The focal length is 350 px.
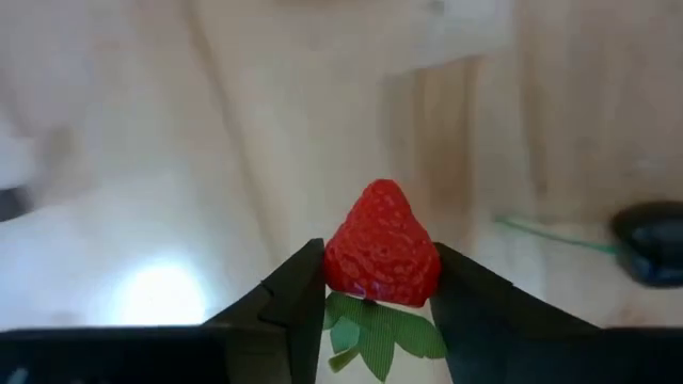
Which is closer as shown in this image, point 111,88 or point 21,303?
point 111,88

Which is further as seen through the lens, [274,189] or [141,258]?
[141,258]

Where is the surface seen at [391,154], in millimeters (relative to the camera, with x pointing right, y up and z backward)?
(16, 14, -119)

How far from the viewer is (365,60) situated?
0.366 ft

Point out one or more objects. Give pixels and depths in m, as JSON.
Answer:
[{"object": "red strawberry", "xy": [381, 256], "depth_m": 0.087}]

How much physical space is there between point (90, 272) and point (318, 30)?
17.3 cm

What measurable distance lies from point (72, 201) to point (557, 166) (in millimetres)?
211

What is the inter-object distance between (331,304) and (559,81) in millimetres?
91

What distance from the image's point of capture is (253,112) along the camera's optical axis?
0.421 ft

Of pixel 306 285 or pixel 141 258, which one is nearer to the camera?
pixel 306 285

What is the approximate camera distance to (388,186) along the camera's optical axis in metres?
0.099

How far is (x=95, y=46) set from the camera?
0.139 m

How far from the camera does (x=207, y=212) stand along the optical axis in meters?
0.148

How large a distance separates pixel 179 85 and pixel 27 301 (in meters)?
0.180

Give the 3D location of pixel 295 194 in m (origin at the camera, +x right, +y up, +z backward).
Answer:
(-0.019, 0.000, -0.134)

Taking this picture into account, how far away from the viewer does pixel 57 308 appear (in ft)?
0.655

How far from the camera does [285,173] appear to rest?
13.2 cm

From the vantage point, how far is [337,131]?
12.2 centimetres
